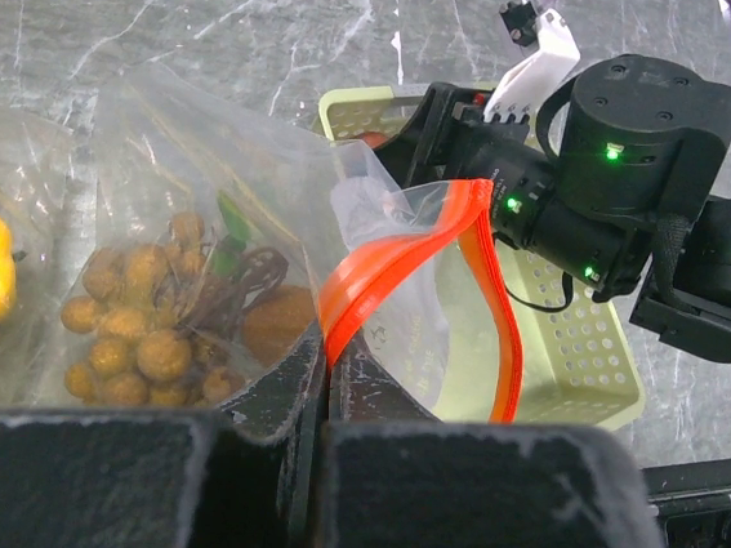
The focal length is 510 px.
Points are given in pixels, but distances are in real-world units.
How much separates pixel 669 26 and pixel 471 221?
0.787 meters

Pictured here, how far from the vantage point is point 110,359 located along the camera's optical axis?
299 millimetres

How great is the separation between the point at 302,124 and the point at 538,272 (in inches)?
10.01

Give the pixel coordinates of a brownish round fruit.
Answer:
(276, 324)

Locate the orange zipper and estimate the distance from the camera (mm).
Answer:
[392,255], 122 mm

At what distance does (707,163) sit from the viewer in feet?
0.697

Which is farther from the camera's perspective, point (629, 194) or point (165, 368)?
point (165, 368)

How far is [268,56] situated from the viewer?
0.432 metres

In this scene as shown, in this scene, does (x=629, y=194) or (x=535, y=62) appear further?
(x=535, y=62)

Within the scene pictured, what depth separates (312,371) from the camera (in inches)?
3.91

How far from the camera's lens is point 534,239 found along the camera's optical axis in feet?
0.983

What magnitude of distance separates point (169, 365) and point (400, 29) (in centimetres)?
39.7

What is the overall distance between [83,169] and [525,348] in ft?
1.291

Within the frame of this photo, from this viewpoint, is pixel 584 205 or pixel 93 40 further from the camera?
pixel 93 40

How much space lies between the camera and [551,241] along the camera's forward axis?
290 millimetres

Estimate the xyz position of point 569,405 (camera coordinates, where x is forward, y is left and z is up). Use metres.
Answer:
(0.439, -0.176, -0.114)

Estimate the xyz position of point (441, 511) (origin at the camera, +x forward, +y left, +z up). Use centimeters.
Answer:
(3.1, -0.5, -1.5)

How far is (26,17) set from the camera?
35.6 centimetres

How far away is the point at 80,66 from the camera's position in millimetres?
364

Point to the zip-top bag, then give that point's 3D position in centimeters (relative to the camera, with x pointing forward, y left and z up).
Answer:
(194, 172), at (37.2, 12.8, 7.6)
